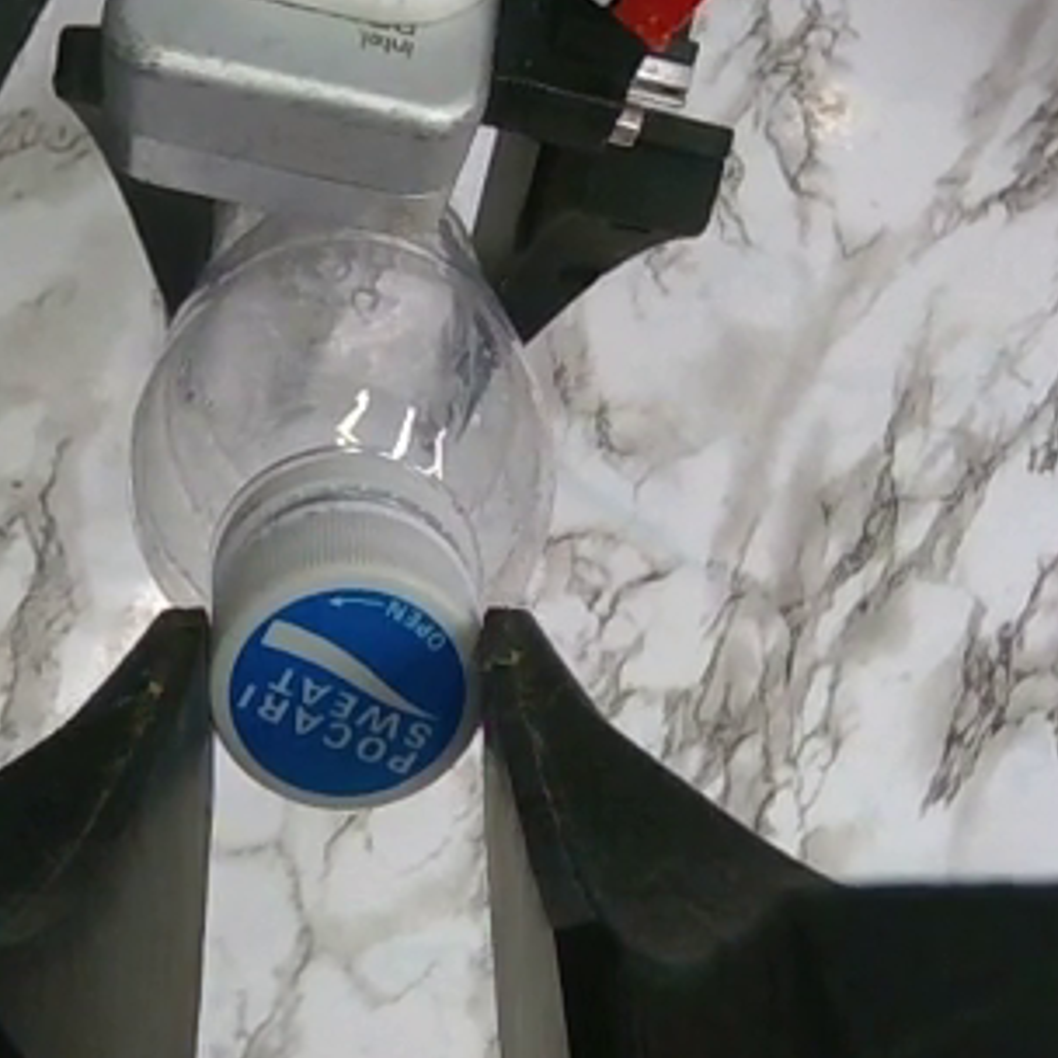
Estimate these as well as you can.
Operator: Which half of the picture would contain the bottle at column 342, row 457, right or left, after a flip that keeps the top and bottom edges where they are?
A. left
B. right
Robot: B.
Operator: Does the small round whitish cap at column 342, row 586 fall inside the left half of the frame?
A. yes
B. no
Robot: A.
